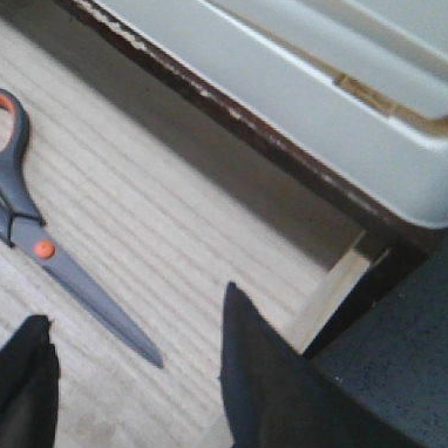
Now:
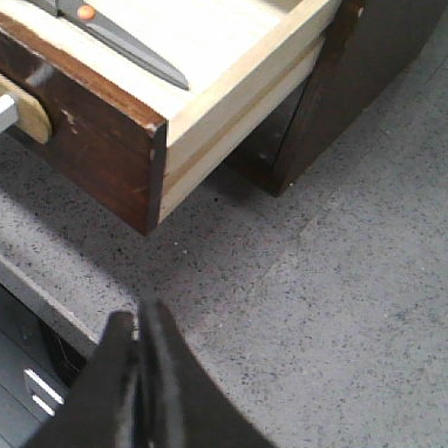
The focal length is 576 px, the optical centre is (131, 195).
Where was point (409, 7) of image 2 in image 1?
hidden
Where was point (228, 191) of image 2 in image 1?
hidden
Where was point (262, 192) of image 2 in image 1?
hidden
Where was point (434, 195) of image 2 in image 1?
[446, 388]
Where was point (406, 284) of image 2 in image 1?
out of view
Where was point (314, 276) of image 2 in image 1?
out of view
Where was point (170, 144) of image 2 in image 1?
out of view
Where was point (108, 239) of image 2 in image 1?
out of view
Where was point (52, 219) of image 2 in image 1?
hidden
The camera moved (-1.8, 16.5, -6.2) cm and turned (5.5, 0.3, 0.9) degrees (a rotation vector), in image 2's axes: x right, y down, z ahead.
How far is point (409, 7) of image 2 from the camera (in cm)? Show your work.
Same point in image 1: hidden, so can't triangulate
Depth by eye ≈ 38.8 cm
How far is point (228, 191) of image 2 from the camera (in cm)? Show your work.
Same point in image 1: hidden, so can't triangulate
Depth by eye ≈ 42.9 cm
